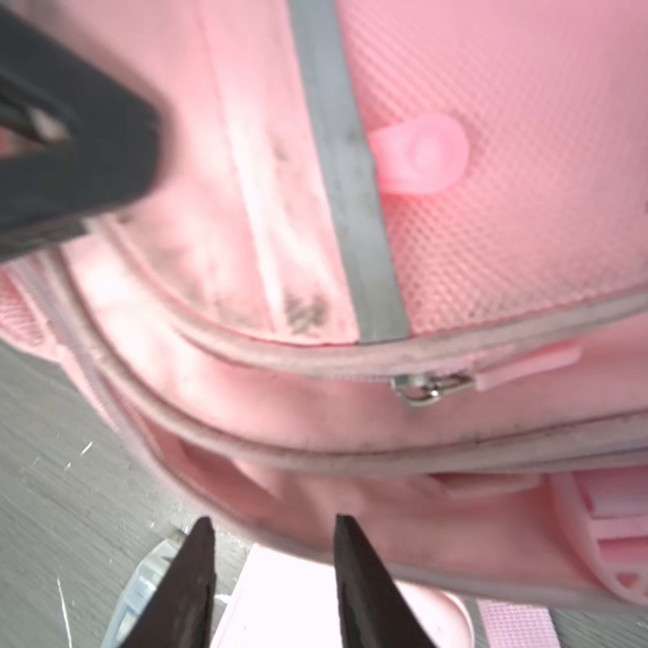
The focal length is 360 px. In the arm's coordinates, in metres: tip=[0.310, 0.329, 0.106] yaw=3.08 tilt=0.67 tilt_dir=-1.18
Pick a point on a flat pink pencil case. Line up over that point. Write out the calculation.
Flat pink pencil case: at (287, 606)
Spot straight below the gripper: (333, 458)
Gap right in the image ≈ -0.017 m
Gap up in the image ≈ -0.053 m
Image right, in the arm's axes = (cos(yaw), sin(yaw)) = (cos(3.08), sin(3.08)) = (-0.998, 0.062)
Image up, in the arm's axes = (-sin(yaw), cos(yaw)) = (-0.062, -0.998)
Move = gap right × image right + gap up × image up = -0.017 × (-0.998, 0.062) + (-0.053) × (-0.062, -0.998) = (0.020, 0.052) m
New position = tip + move = (0.310, 0.329) + (0.020, 0.052) = (0.330, 0.381) m
Length of the move = √(0.020² + 0.052²) = 0.056 m
Lined up before the move (within 0.02 m)? 0.056 ≥ 0.02, so no
